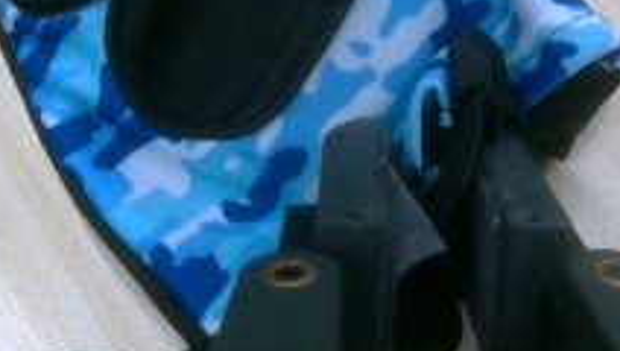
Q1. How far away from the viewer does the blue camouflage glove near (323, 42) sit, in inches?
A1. 3.6 inches

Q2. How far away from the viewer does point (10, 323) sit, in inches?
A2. 4.9 inches

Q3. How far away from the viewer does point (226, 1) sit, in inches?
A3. 3.7 inches

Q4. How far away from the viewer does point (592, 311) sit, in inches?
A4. 2.3 inches

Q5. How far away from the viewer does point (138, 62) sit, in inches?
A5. 3.8 inches

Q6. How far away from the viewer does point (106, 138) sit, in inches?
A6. 3.8 inches

